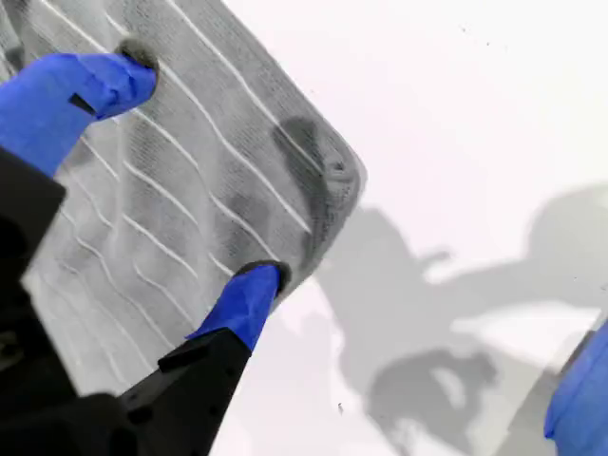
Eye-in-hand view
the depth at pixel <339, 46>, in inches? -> Approx. 6.9in.
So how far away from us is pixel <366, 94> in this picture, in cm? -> Approx. 17.4cm.
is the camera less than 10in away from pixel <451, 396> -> Yes.
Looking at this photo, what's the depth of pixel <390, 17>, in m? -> Approx. 0.164m.
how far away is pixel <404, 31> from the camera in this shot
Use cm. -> Approx. 16.3cm.
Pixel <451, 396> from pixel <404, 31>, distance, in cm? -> Approx. 14.9cm.
